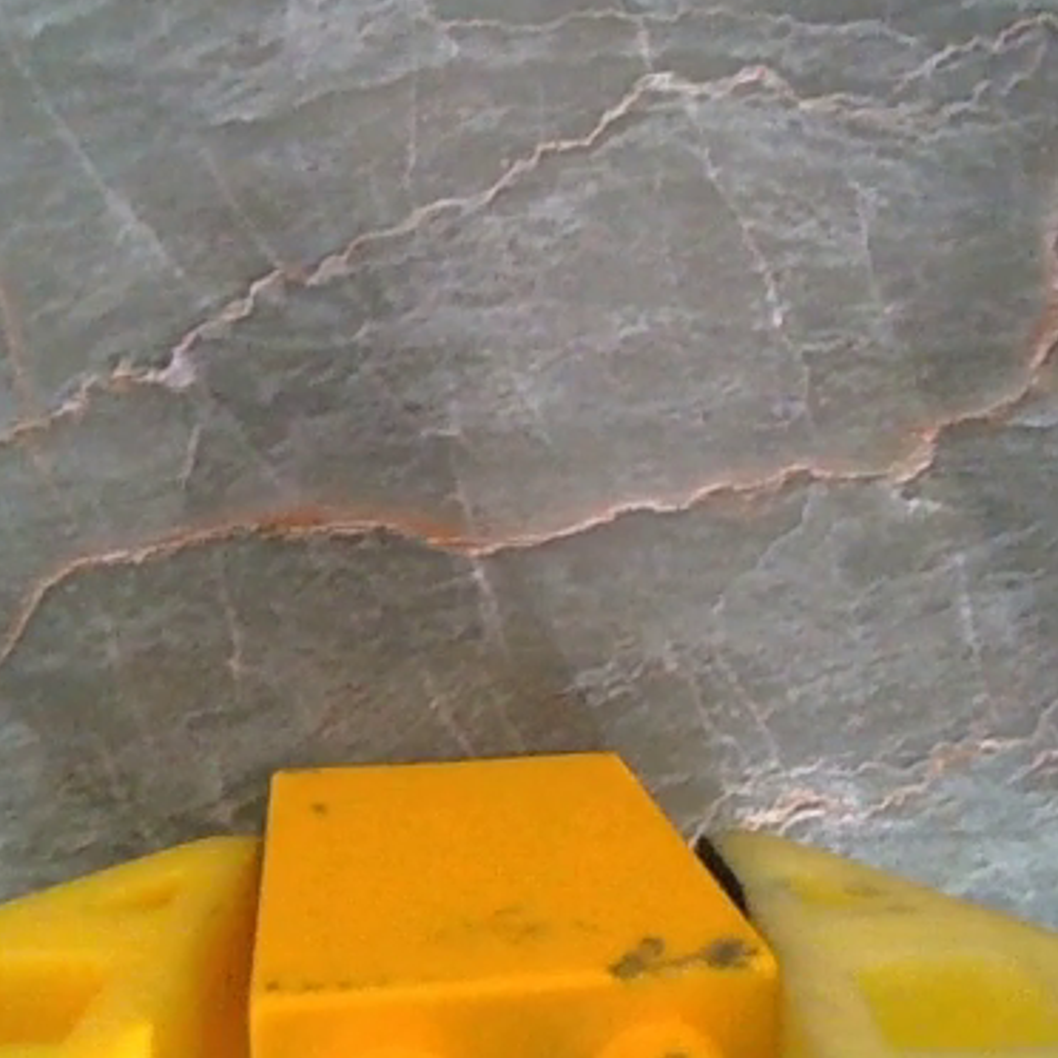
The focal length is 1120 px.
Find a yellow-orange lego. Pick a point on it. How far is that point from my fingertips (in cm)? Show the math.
Where the fingertips would meet: at (483, 894), depth ≈ 9.4 cm
Yellow-orange lego: at (504, 974), depth ≈ 6.7 cm
Forward = object depth - fingertip depth = 6.7 - 9.4 = -2.7 cm
Right of the fingertips ≈ 0.1 cm
Down from the fingertips ≈ -0.5 cm
Straight-line distance = √(forward² + right² + down²) = √((-2.7)² + 0.1² + (-0.5)²) = 2.7 cm
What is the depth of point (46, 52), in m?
0.092
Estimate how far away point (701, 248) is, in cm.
10.1
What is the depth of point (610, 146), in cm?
9.9
